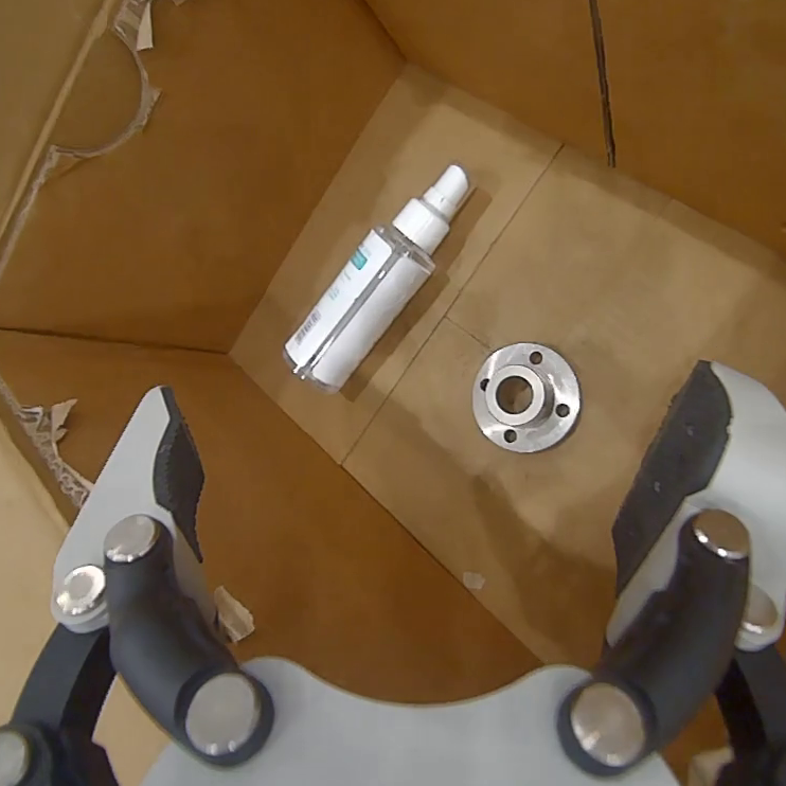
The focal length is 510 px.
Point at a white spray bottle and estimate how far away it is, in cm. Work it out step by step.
Position in the image: (381, 292)
Opposite edges: (302, 378), (464, 170)
Size in the image = sqrt((464 - 302)^2 + (378 - 170)^2) = 264 px
Actual size: about 13.8 cm
Depth = focal length * actual size / size in the image = 510 * 13.8 / 264 = 26.7 cm
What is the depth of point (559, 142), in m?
0.262
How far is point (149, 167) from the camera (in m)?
0.229
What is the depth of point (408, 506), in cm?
28.5
